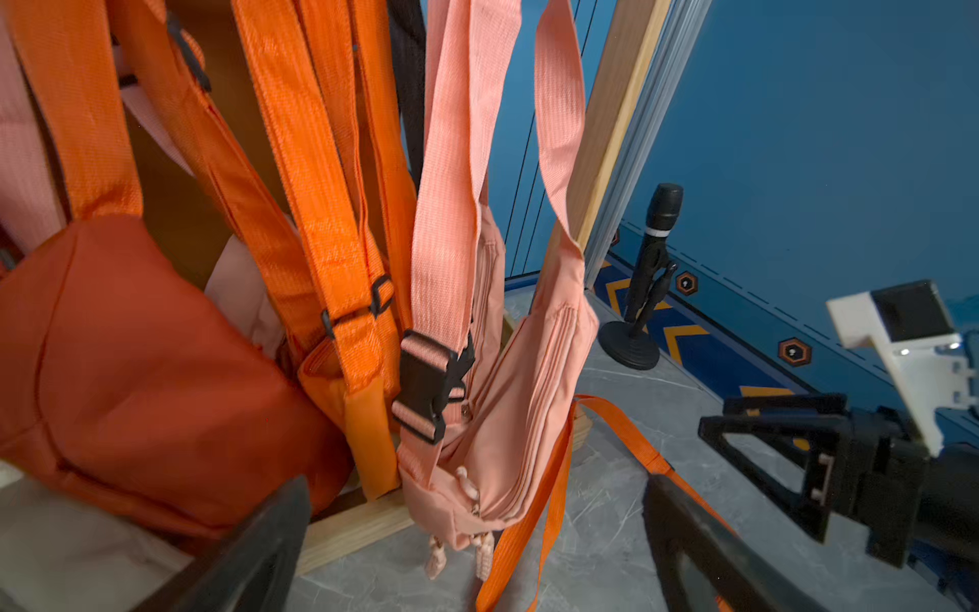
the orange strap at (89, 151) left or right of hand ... left
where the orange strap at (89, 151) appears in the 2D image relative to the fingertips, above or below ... above
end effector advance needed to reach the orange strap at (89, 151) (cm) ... 11.1
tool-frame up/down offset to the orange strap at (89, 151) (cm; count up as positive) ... +7.4
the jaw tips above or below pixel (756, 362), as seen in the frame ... below
